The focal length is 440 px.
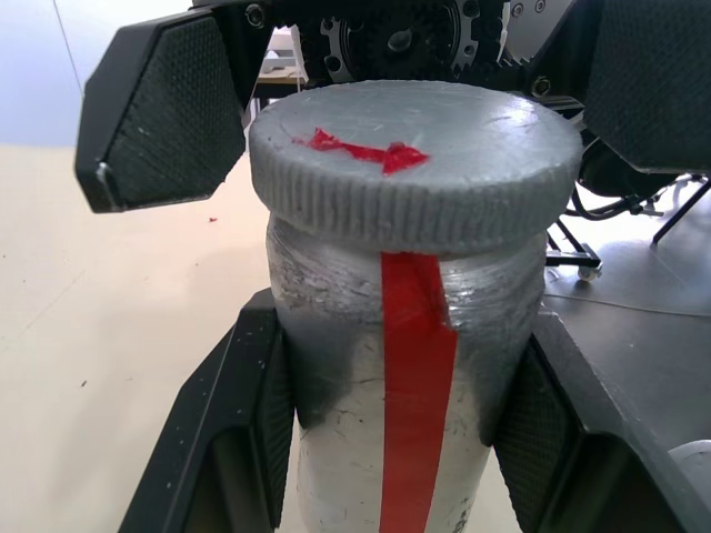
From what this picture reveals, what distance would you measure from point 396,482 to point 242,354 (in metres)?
0.034

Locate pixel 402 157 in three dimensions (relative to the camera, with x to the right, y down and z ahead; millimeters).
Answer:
(6, -14, 56)

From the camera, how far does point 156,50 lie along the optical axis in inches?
2.44

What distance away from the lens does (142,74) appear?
60 mm

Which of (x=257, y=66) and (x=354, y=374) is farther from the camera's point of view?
(x=257, y=66)

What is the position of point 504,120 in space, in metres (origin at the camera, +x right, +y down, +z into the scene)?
(0.023, -0.023, 0.067)

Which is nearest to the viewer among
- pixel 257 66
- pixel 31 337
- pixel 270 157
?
pixel 270 157

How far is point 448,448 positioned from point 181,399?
0.042m

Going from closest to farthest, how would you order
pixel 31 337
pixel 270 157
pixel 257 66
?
1. pixel 270 157
2. pixel 257 66
3. pixel 31 337

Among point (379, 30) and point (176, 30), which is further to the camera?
point (379, 30)

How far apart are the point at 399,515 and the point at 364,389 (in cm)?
3.2

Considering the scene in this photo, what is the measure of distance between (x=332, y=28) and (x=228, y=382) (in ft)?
0.268

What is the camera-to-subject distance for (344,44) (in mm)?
103

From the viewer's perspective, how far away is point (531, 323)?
0.068m

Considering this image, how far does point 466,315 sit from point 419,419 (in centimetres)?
1.8

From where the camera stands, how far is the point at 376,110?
70 mm

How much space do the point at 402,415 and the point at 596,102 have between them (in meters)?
0.067

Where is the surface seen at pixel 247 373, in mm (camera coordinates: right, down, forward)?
(-16, 16, 65)

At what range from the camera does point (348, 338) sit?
0.061 meters

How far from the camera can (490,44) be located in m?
0.108

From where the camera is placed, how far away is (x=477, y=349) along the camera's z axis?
6.1 centimetres

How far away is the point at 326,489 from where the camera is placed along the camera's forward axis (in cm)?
8.3

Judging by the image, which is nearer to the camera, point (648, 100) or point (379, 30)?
point (648, 100)
